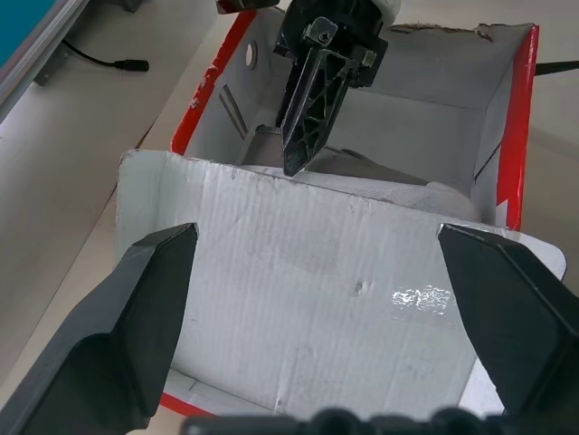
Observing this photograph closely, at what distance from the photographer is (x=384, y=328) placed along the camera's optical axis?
192mm

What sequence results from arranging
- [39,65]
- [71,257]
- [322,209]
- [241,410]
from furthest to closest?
[39,65] → [71,257] → [241,410] → [322,209]

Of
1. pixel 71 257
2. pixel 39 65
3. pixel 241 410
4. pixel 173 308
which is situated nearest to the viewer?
pixel 173 308

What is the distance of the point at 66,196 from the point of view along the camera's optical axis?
0.325m

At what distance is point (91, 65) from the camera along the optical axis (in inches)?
15.23

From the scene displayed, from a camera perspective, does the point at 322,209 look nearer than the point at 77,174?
Yes

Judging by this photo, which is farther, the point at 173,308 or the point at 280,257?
the point at 280,257

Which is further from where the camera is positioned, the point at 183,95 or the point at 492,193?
the point at 183,95

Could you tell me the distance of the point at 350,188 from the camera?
206 millimetres

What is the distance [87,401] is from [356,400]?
7.18 inches

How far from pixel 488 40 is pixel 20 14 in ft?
1.235

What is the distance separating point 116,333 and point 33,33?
380mm

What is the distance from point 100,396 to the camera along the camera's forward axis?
0.207 feet

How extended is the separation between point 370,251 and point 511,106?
0.415 feet

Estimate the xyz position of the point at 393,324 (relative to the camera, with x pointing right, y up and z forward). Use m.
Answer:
(0.055, -0.057, 0.190)

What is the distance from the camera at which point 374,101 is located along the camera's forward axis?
0.315m

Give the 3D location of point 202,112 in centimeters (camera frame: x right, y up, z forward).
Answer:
(-6.0, 7.3, 24.5)

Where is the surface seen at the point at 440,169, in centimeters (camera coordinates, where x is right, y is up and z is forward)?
(11.9, 4.0, 28.2)

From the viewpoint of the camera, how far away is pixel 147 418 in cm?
7.3

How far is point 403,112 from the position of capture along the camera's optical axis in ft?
1.007

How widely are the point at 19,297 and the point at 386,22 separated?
34.5 centimetres

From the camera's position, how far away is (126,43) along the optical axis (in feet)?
1.288

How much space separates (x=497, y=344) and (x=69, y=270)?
0.319 m
